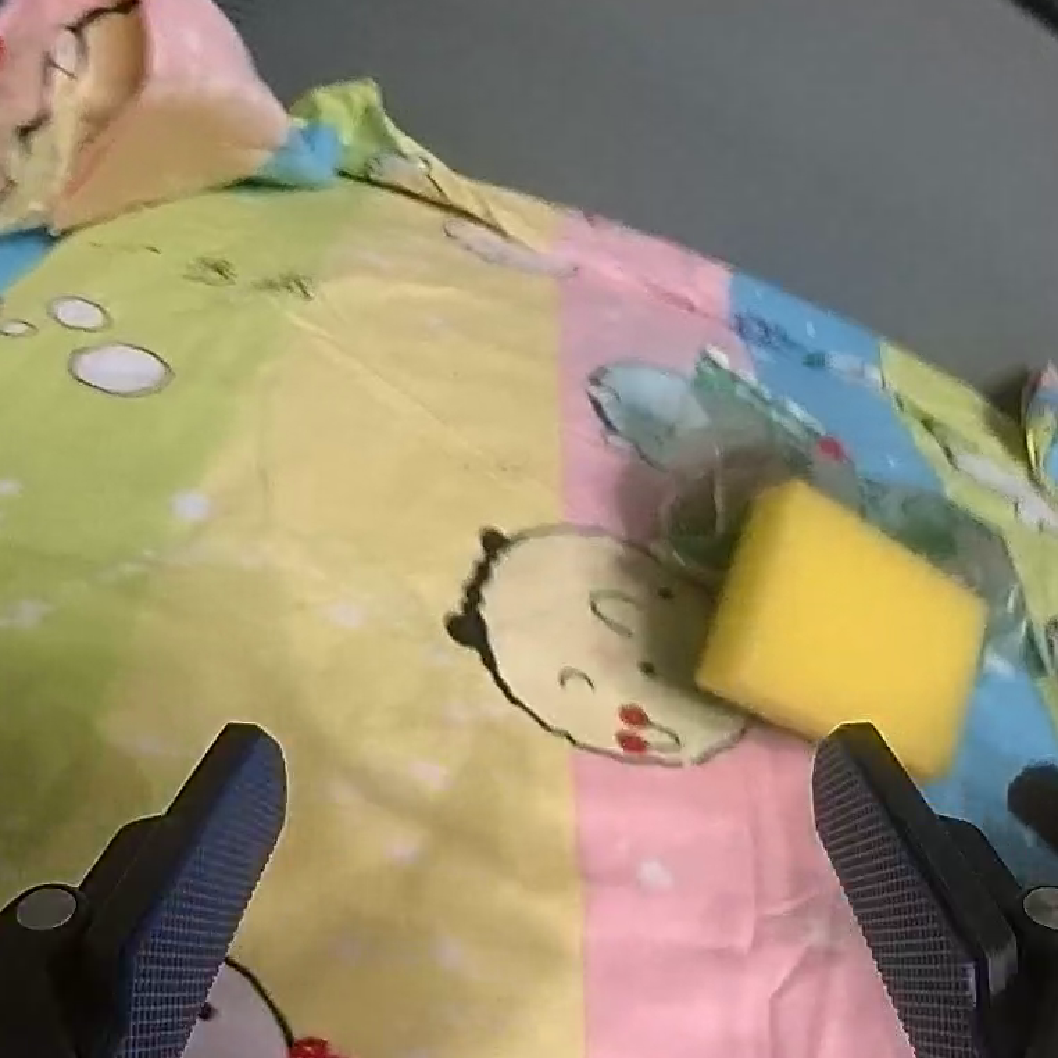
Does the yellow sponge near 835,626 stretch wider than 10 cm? No
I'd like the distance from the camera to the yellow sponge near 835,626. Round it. Estimated at 0.23 m.
